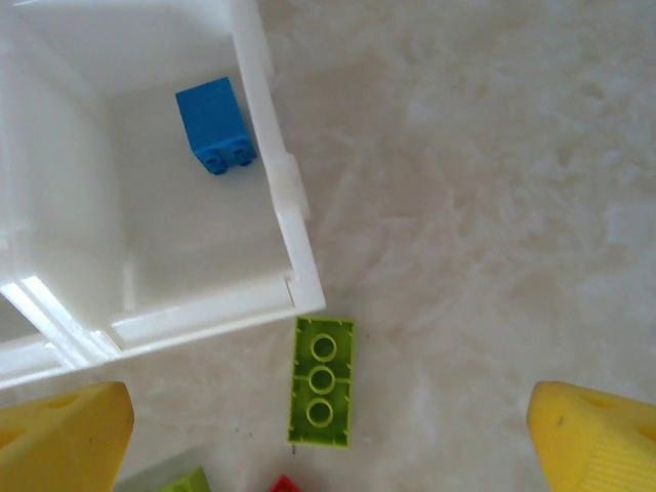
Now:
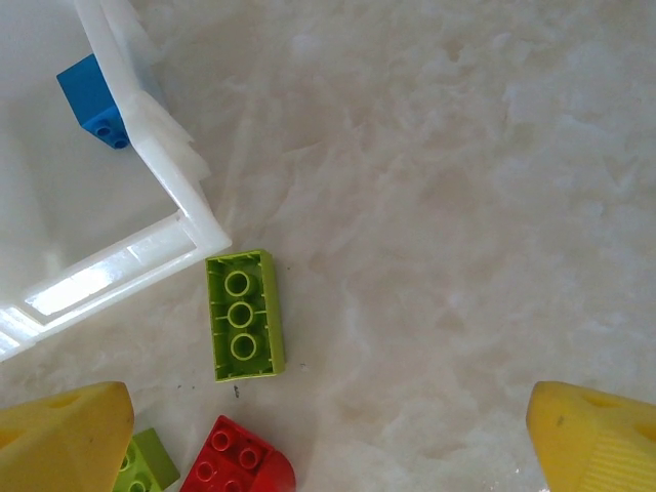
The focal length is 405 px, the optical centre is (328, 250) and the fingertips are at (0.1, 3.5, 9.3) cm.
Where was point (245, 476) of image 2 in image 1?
out of view
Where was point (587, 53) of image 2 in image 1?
out of view
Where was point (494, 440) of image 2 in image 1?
out of view
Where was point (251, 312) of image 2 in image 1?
[333, 380]
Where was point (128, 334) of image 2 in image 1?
[192, 367]
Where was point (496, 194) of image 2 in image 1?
[580, 307]
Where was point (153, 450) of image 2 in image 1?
[200, 489]
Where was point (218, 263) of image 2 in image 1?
[308, 323]
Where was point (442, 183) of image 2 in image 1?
[531, 285]
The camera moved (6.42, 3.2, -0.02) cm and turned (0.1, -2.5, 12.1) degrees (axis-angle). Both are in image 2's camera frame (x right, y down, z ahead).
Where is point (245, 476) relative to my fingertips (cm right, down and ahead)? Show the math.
Match in image 1: out of view, so can't triangulate
Estimated depth ≈ 19.4 cm
Right of the camera = (x − centre x) × depth ÷ focal length = (245 − 328) × 19.4 ÷ 405 = -4.0 cm
Down from the camera = (y − centre y) × depth ÷ focal length = (476 − 250) × 19.4 ÷ 405 = 10.8 cm
Offset = (right, down, depth) − fingertips = (-4.0, 10.8, 19.4) − (0.1, 3.5, 9.3) = (-4.1, 7.3, 10.1) cm
Between the fingers? no
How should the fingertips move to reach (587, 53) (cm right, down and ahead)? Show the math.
Match in image 1: out of view, so can't triangulate
Estimated depth ≈ 22.6 cm
Right of the camera ≈ 14.7 cm
Down from the camera ≈ -11.1 cm
Offset = (right, down, depth) − fingertips = (14.7, -11.1, 22.6) − (0.1, 3.5, 9.3) = (14.6, -14.6, 13.3) cm
Between the fingers? no
